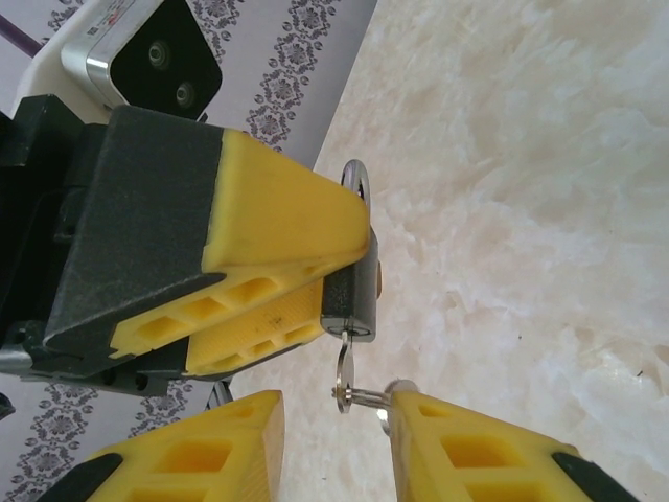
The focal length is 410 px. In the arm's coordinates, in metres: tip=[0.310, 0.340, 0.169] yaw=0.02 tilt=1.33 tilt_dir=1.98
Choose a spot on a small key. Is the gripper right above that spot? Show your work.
Small key: pixel (347, 371)
Spot straight below the gripper: right of the picture
Offset right in the picture ≈ -0.004 m
Offset up in the picture ≈ 0.012 m
Picture right, in the arm's axes = (cos(yaw), sin(yaw)) = (cos(0.02), sin(0.02)) = (1.000, 0.020)
Picture up, in the arm's axes = (-sin(yaw), cos(yaw)) = (-0.020, 1.000)
Move = offset right × picture right + offset up × picture up = -0.004 × (1.000, 0.020) + 0.012 × (-0.020, 1.000) = (-0.004, 0.012) m
New position = tip + move = (0.310, 0.340) + (-0.004, 0.012) = (0.306, 0.352) m
Length of the move = √((-0.004)² + 0.012²) = 0.013 m
Lined up (within 0.02 m)? 0.013 < 0.02, so yes
